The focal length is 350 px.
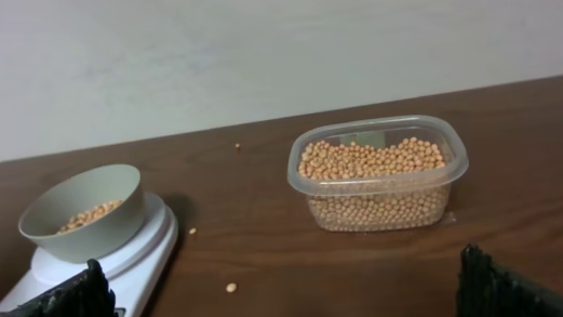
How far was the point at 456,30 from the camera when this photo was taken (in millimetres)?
535

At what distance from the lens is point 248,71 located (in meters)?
0.59

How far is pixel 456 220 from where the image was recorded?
334 mm

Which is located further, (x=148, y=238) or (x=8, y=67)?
(x=8, y=67)

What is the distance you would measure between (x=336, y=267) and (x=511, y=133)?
0.30 metres

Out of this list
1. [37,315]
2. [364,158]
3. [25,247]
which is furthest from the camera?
[25,247]

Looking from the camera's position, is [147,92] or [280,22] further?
[147,92]

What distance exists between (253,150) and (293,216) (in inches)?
7.13

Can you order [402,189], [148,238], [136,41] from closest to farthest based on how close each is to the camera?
[402,189], [148,238], [136,41]

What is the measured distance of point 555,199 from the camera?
13.06 inches

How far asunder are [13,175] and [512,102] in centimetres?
87.1

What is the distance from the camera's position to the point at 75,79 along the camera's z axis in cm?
62.6

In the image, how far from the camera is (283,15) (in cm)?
54.4

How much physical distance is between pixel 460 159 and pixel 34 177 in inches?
27.37

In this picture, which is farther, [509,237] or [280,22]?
[280,22]

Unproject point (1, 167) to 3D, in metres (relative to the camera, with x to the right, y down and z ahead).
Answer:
(-0.584, 0.018, 0.713)

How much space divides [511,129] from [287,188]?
11.72 inches

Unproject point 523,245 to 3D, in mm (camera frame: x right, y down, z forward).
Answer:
(204, 73, 295)

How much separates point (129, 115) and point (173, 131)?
87 millimetres

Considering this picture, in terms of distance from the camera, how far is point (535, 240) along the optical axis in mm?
295

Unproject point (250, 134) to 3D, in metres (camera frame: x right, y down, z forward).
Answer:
(-0.053, -0.040, 0.595)

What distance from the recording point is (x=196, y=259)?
0.36 m

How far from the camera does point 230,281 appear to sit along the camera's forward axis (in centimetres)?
32.3
